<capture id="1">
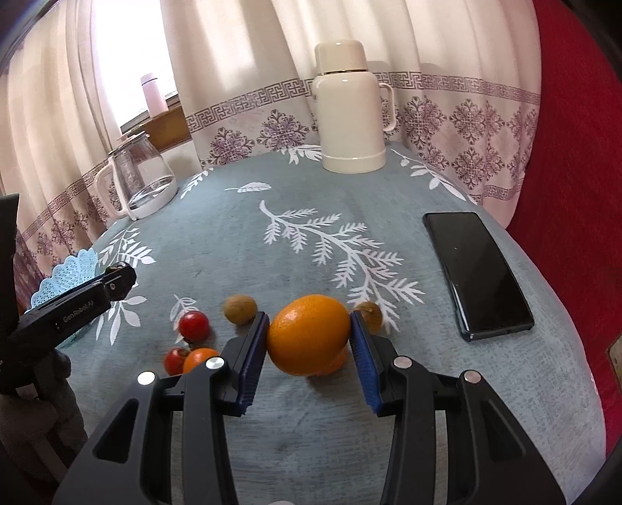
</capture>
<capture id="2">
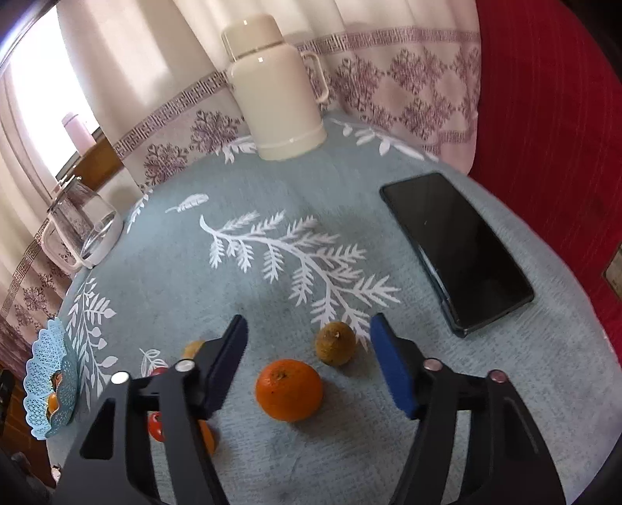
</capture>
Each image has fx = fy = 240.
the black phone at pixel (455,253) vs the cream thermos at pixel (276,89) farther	The cream thermos
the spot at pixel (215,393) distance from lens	6.7 cm
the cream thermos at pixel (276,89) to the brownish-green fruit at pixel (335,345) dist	33.1 cm
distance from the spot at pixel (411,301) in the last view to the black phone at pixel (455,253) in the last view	5.3 cm
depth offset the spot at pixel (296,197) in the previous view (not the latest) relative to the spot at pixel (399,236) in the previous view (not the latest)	10.2 cm
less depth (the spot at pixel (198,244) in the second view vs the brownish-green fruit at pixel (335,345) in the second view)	The brownish-green fruit at pixel (335,345) in the second view
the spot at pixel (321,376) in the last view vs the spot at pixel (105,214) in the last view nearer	The spot at pixel (321,376) in the last view
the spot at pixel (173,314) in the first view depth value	22.1 cm
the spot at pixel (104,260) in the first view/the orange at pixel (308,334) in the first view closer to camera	The orange at pixel (308,334) in the first view
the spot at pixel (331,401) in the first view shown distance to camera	13.8 cm
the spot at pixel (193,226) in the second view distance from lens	30.1 cm
